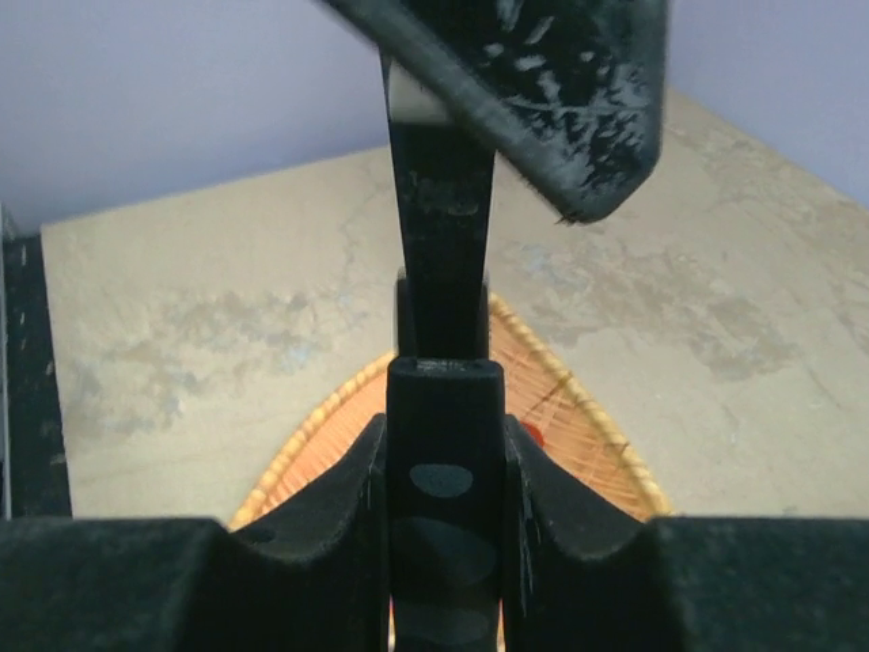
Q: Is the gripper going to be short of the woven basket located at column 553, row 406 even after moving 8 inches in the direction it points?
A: No.
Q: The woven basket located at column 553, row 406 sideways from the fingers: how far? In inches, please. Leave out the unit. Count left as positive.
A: -2.4
